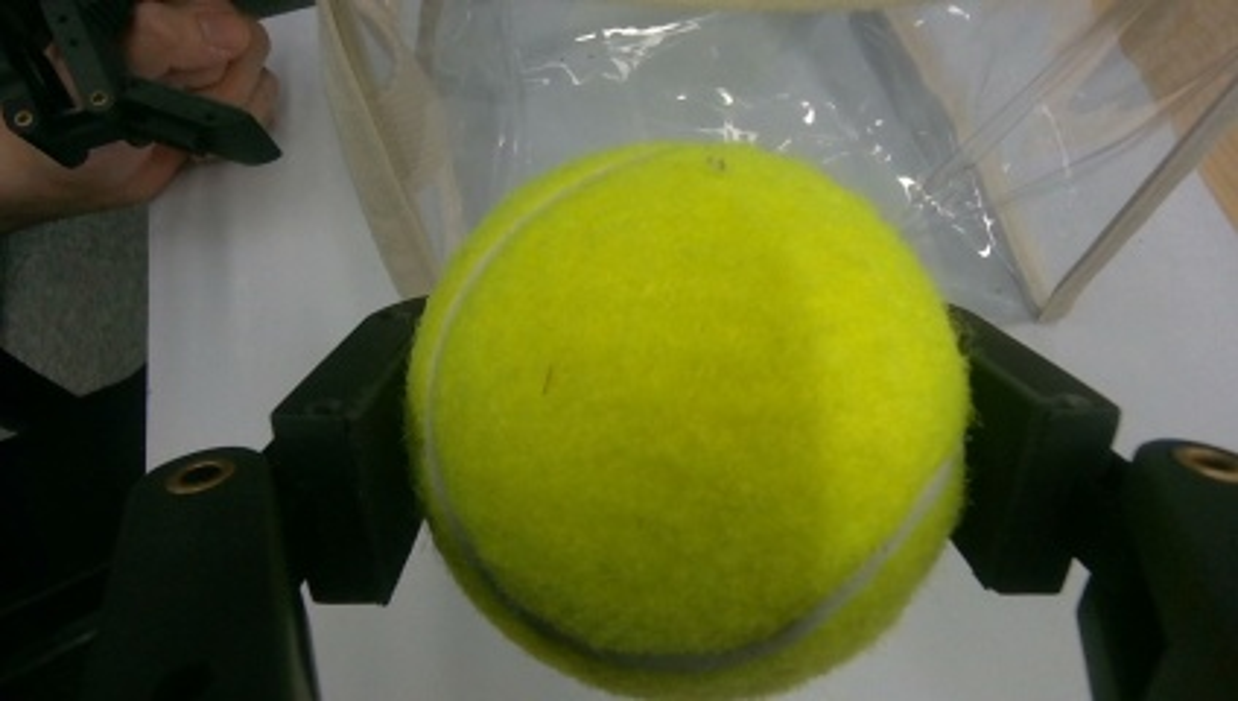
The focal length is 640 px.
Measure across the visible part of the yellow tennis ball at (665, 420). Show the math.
True size ≈ 6.7 cm
Endpoints: (410, 420), (967, 420)
Size in pixels = 967 - 410 = 557 px
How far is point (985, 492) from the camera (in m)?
0.080
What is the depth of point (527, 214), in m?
0.079
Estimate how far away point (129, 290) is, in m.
1.148
